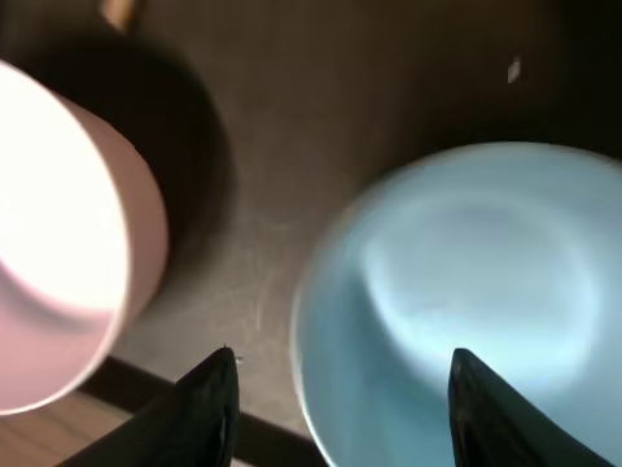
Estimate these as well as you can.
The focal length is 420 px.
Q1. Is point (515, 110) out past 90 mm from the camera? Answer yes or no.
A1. yes

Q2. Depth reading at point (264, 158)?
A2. 171 mm from the camera.

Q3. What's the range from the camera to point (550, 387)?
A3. Somewhere near 154 mm.

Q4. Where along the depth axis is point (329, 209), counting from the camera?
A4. It's roughly 169 mm from the lens.

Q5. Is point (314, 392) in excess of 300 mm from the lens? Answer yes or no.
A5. no

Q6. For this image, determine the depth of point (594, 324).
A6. The depth is 146 mm.

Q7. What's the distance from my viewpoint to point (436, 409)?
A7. 162 mm or so.

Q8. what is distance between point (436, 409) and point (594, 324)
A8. I get 67 mm.

